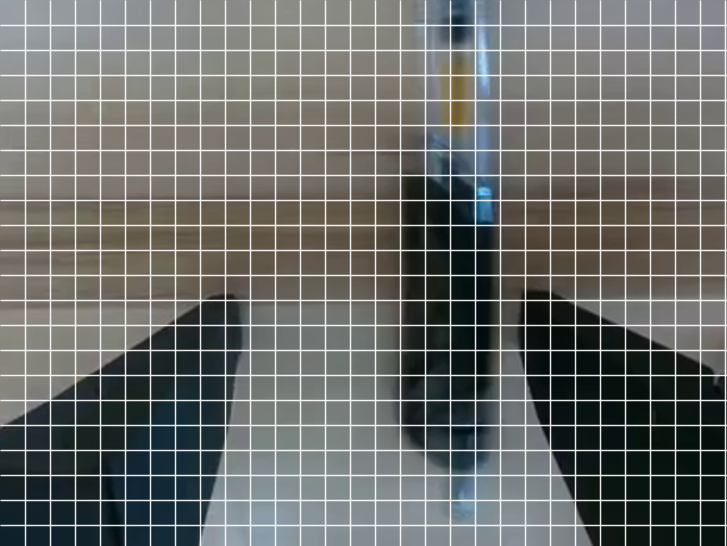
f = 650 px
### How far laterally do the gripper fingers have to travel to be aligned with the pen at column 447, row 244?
0.9 cm right

